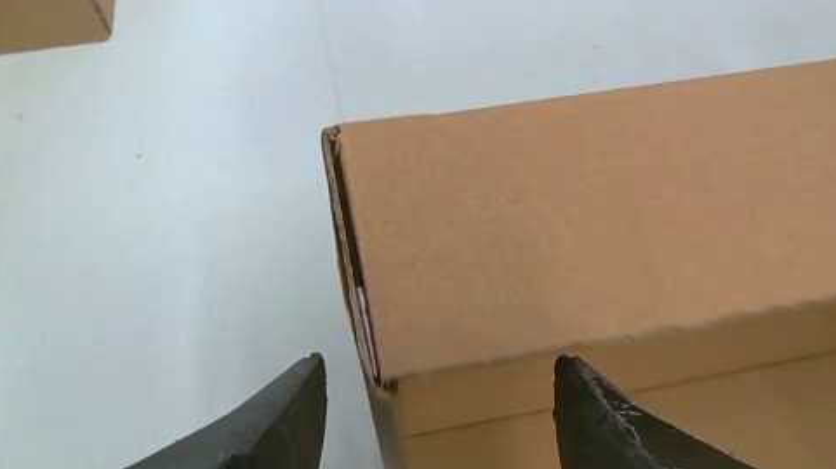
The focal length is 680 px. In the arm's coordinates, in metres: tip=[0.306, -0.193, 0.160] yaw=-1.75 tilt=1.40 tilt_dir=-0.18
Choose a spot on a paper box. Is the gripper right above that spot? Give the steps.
Paper box: at (680, 233)
Spot straight below the gripper: (437, 376)
Gap right in the picture: about 0.046 m
Gap up in the picture: about 0.015 m
Picture right, in the arm's axes = (cos(yaw), sin(yaw)) = (cos(-1.75), sin(-1.75)) = (-0.178, -0.984)
Picture up, in the arm's axes = (-sin(yaw), cos(yaw)) = (0.984, -0.178)
Move = gap right * picture right + gap up * picture up = 0.046 * (-0.178, -0.984) + 0.015 * (0.984, -0.178) = (0.007, -0.048) m
Target = tip + move = (0.306, -0.193) + (0.007, -0.048) = (0.313, -0.241) m
Length of the move = sqrt(0.007^2 + (-0.048)^2) = 0.049 m
Lined up (within 0.02 m)? 0.049 >= 0.02, so no
